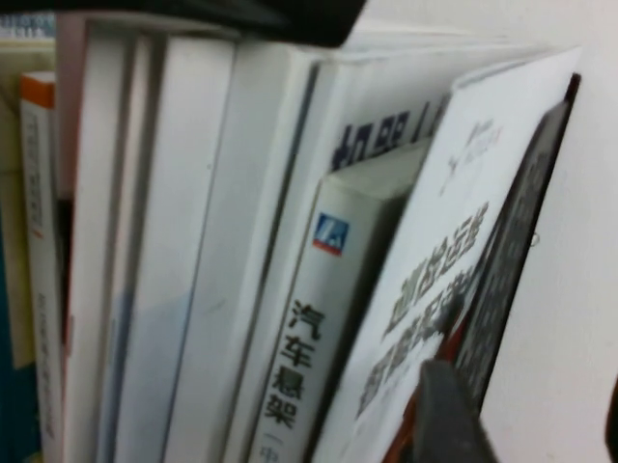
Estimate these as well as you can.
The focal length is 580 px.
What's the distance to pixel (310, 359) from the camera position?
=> Somewhere near 12.2 centimetres.
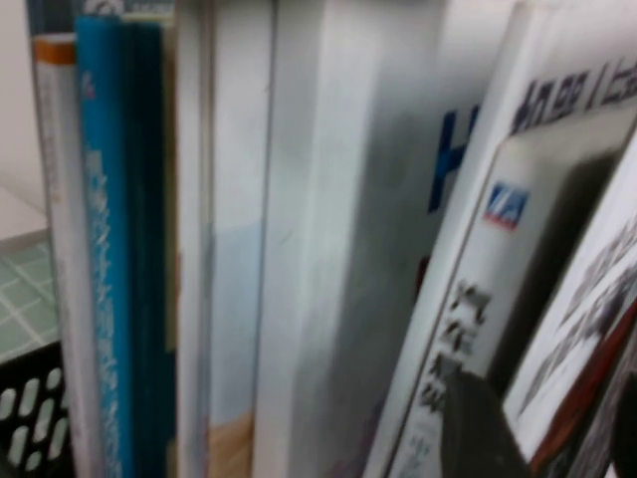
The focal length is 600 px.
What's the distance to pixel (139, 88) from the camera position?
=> Somewhere near 18.7 centimetres.
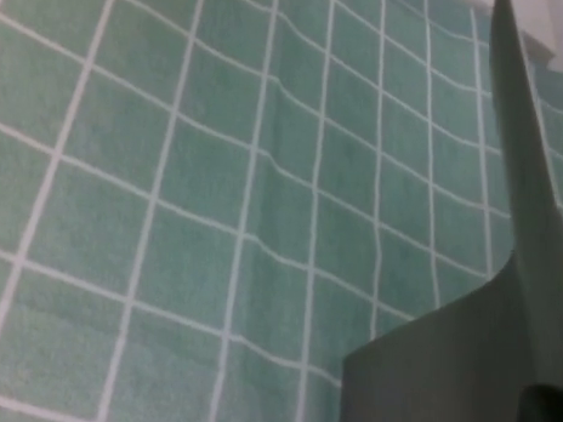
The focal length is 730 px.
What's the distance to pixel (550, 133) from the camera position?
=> Somewhere near 55.8 centimetres.
